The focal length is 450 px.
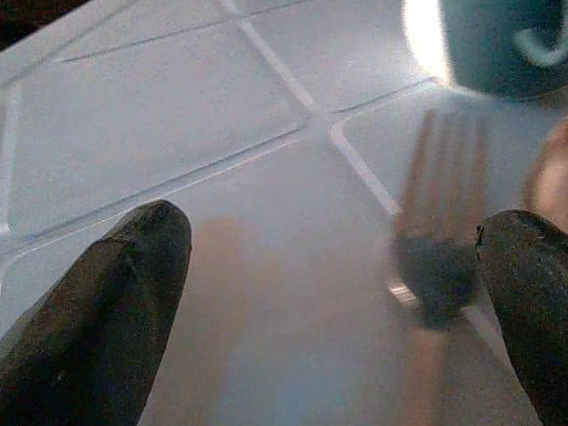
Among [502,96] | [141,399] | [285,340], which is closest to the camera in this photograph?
[141,399]

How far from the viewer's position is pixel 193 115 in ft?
0.527

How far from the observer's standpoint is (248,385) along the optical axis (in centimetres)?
9.5

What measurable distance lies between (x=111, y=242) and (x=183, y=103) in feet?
0.327

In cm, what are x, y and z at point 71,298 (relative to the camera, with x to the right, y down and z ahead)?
(-3.0, 1.2, 6.5)

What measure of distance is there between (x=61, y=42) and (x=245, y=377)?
17.3 cm

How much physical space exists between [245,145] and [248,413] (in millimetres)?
86

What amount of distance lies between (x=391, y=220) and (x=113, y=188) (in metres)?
0.083

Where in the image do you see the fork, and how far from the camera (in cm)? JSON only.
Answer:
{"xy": [436, 217], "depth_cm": 12.3}

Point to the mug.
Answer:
[533, 7]

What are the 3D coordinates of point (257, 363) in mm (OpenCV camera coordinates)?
(-6, 33, 99)

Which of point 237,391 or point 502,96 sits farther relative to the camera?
point 502,96

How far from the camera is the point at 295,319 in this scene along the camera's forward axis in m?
0.106

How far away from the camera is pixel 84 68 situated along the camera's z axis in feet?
0.597

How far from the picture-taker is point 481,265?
9.5 centimetres

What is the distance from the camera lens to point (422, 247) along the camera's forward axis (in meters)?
0.117

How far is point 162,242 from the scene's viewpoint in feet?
0.279

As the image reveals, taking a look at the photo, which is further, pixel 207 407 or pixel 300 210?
pixel 300 210

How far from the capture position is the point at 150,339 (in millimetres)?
78
